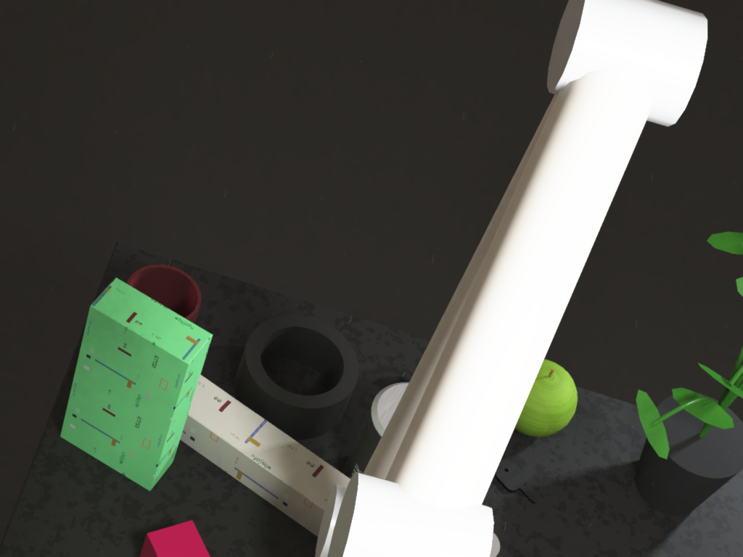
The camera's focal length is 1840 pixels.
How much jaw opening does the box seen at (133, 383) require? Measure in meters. approximately 0.10 m
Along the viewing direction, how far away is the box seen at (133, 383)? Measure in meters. approximately 1.47 m
